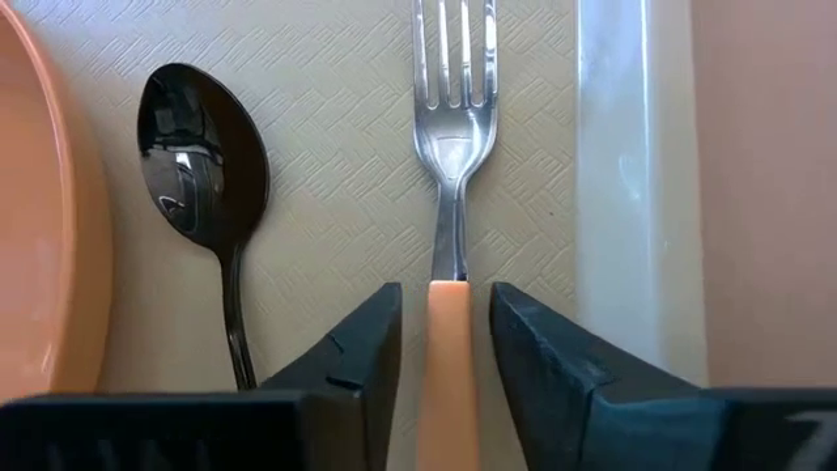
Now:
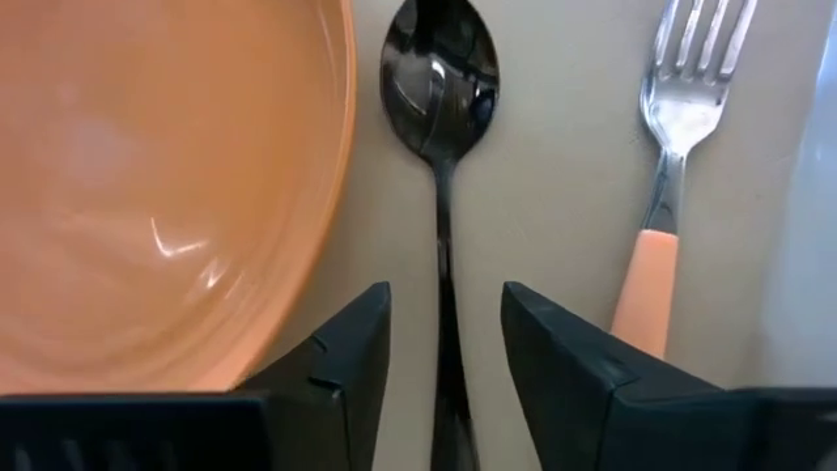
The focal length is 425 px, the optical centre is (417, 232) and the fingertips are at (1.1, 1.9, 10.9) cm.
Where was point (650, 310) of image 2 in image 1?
[451, 372]
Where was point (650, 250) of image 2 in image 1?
[442, 303]
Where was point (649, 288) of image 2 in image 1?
[446, 345]
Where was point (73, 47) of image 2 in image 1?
out of view
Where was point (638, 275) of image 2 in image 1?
[434, 332]
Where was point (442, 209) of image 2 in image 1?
[229, 302]
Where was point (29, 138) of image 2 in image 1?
out of view
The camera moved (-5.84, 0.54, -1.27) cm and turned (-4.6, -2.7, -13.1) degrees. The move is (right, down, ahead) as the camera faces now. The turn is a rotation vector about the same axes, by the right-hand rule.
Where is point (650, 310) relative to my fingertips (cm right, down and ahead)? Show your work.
Same point in image 1: (451, 372)
Lens distortion: small
With the camera's turn undone = (451, 372) rotated by (4.6, 2.7, 13.1) degrees = (442, 342)
Disparity in x = 442 - 650 = -208 px
Pixels from centre = 442 - 417 = 25 px
Depth = (focal length · move right - pixels from centre · move ahead) / disparity = (425 · (-5.84) - 25 · (-1.27)) / (-208) = (-2482 - (-31.75)) / (-208) = -2450.25 / (-208) = 11.8 cm
Right of the camera = (x - centre x) · depth / focal length = (650 - 417) · 11.8 / 425 = 6.5 cm
Down from the camera = (y - centre y) · depth / focal length = (310 - 232) · 11.8 / 425 = 2.2 cm
From the fingertips = (right, down, depth) - fingertips = (6.5, 2.2, 11.8) - (1.1, 1.9, 10.9) = (5.4, 0.3, 0.9) cm
Would the fingertips close on that exact spot? no
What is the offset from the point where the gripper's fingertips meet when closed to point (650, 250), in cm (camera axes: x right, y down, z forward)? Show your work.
Same point in image 1: (442, 303)
Lens distortion: small
With the camera's turn undone = (442, 303) rotated by (4.6, 2.7, 13.1) degrees = (449, 275)
Disparity in x = 449 - 650 = -201 px
Pixels from centre = 449 - 417 = 32 px
Depth = (focal length · move right - pixels from centre · move ahead) / disparity = (425 · (-5.84) - 32 · (-1.27)) / (-201) = (-2482 - (-40.64)) / (-201) = -2441.36 / (-201) = 12.1 cm
Right of the camera = (x - centre x) · depth / focal length = (650 - 417) · 12.1 / 425 = 6.6 cm
Down from the camera = (y - centre y) · depth / focal length = (250 - 232) · 12.1 / 425 = 0.5 cm
From the fingertips = (right, down, depth) - fingertips = (6.6, 0.5, 12.1) - (1.1, 1.9, 10.9) = (5.5, -1.4, 1.2) cm
Would the fingertips close on that exact spot? no
